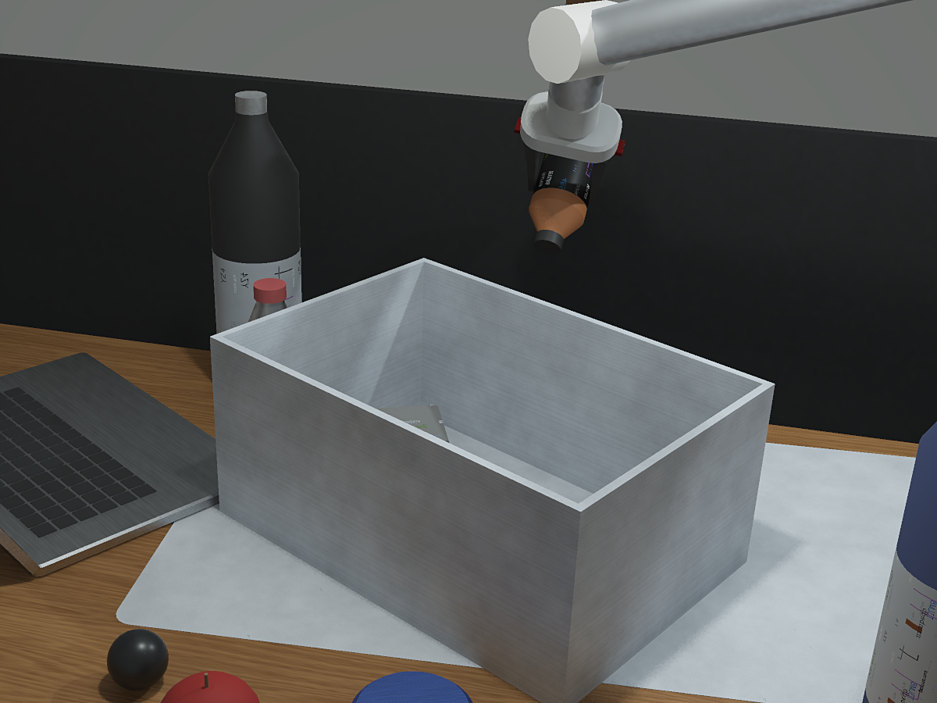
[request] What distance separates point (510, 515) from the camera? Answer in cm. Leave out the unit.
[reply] 86
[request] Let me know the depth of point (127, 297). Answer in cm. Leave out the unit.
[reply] 166
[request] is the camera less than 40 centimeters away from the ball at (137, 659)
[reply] No
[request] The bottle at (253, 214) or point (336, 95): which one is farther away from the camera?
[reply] point (336, 95)
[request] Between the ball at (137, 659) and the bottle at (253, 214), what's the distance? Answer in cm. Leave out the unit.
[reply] 48
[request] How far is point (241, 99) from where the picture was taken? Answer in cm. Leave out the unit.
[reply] 118
